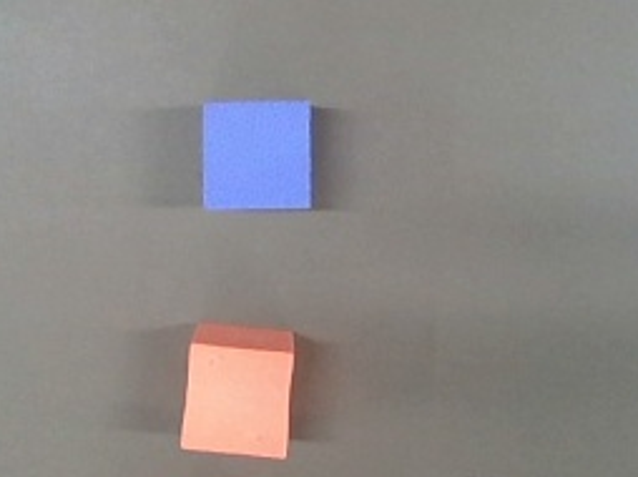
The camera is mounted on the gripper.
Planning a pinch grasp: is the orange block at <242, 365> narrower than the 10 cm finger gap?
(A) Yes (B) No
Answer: (A)
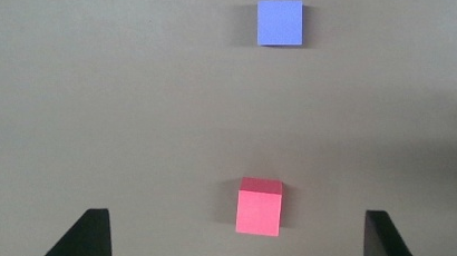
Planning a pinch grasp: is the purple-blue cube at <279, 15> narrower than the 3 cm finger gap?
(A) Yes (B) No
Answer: (B)
